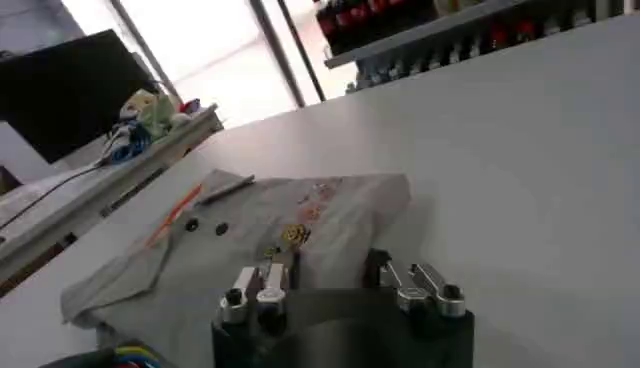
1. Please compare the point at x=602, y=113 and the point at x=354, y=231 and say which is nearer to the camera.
the point at x=354, y=231
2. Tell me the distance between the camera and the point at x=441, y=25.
about 110.0 cm
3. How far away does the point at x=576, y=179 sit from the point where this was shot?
about 20.4 cm
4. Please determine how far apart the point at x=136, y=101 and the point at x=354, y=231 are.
about 132.4 cm
